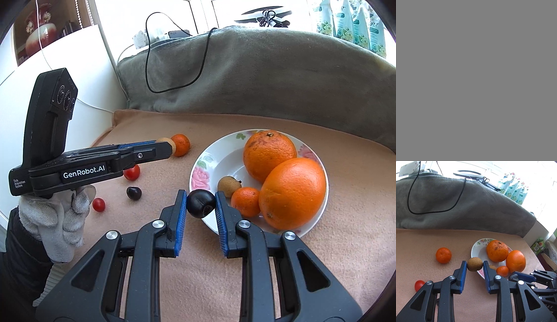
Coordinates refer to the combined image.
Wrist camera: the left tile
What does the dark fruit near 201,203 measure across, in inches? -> Approximately 0.9 inches.
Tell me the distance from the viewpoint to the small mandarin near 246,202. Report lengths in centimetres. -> I'd say 14.6 centimetres.
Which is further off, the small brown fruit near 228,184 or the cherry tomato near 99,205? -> The farther one is the cherry tomato.
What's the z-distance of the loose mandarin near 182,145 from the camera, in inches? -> Roughly 10.3 inches from the viewpoint.
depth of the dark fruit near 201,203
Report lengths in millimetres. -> That's 108 millimetres.
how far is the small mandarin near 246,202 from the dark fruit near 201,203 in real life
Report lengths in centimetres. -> It comes to 6.1 centimetres.
